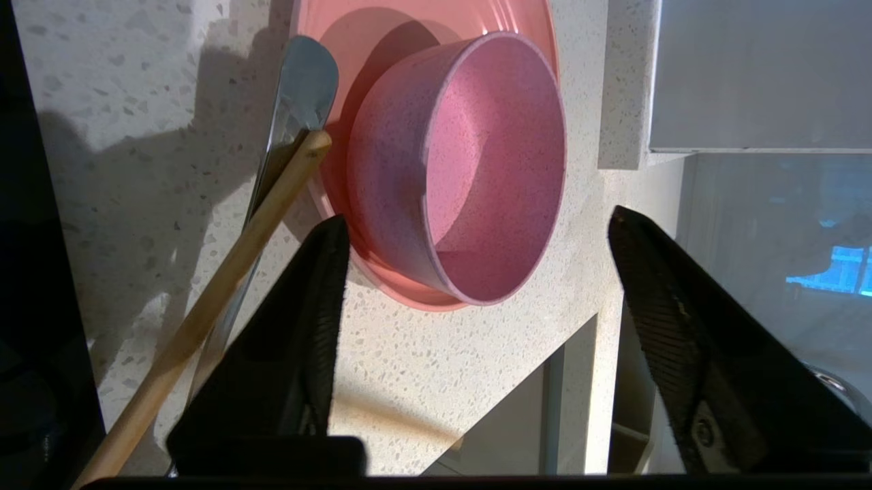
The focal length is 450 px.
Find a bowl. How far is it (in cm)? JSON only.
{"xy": [471, 163], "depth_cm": 24.3}
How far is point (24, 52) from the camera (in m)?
0.109
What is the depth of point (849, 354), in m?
0.835
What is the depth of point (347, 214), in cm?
17.8
